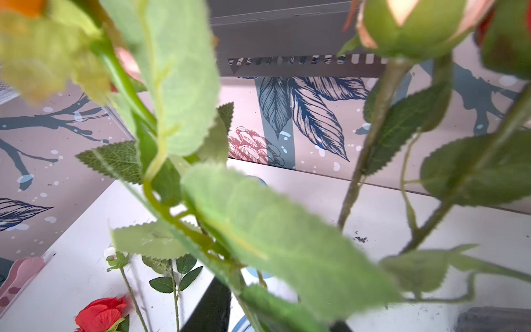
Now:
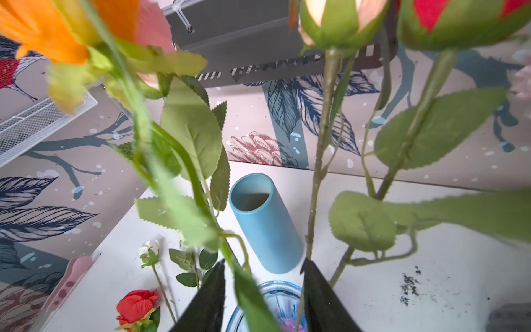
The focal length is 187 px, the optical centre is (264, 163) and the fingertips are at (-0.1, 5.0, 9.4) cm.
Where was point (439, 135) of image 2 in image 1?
[516, 175]
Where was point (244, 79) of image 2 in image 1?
[242, 71]
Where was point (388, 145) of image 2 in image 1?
[440, 175]
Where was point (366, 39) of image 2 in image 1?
[448, 50]
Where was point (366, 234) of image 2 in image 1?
[411, 277]
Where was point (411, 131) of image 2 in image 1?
[481, 165]
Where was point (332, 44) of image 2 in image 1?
[402, 51]
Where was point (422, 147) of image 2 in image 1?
[486, 184]
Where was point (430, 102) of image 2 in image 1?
[512, 135]
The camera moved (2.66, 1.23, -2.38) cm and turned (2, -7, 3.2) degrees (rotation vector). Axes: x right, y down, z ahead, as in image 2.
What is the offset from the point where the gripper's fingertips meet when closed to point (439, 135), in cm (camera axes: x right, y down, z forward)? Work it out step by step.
Match in image 1: (516, 175)
Lens distortion: small
Without the rotation = (516, 175) rotated by (-2, 7, -3.2) degrees = (595, 167)
Parallax in x = 595 - 439 = 156 px
Pixels from centre = 595 - 264 = 331 px
Depth = (focal length * move right - pixels from centre * move ahead) / parallax = (187 * 2.66 - 331 * (-2.38)) / 156 = (497.42 - (-787.78)) / 156 = 1285.2 / 156 = 8.2 cm
Right of the camera = (x - centre x) * depth / focal length = (439 - 264) * 8.2 / 187 = 7.7 cm
Down from the camera = (y - centre y) * depth / focal length = (135 - 163) * 8.2 / 187 = -1.2 cm
From the fingertips = (right, down, depth) - fingertips = (7.7, -1.2, 8.2) - (-0.1, 5.0, 9.4) = (7.8, -6.2, -1.2) cm
Would closing now pinch that exact spot? no
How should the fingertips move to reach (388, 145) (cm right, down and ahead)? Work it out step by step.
Match in image 1: (440, 175)
Lens distortion: small
Without the rotation = (440, 175) rotated by (-2, 7, -3.2) degrees = (490, 172)
Parallax in x = 490 - 388 = 102 px
Pixels from centre = 490 - 264 = 226 px
Depth = (focal length * move right - pixels from centre * move ahead) / parallax = (187 * 2.66 - 226 * (-2.38)) / 102 = (497.42 - (-537.88)) / 102 = 1035.3 / 102 = 10.2 cm
Right of the camera = (x - centre x) * depth / focal length = (388 - 264) * 10.2 / 187 = 6.8 cm
Down from the camera = (y - centre y) * depth / focal length = (145 - 163) * 10.2 / 187 = -1.0 cm
From the fingertips = (right, down, depth) - fingertips = (6.8, -1.0, 10.2) - (-0.1, 5.0, 9.4) = (6.9, -6.0, 0.8) cm
Would closing now pinch that exact spot? no
